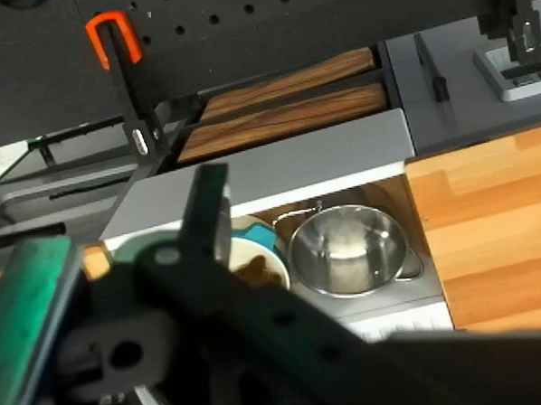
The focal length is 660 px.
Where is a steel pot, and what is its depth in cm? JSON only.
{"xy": [350, 250], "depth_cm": 76.6}
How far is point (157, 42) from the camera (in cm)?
50.9
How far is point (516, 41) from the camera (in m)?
0.469
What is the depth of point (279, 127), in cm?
95.0
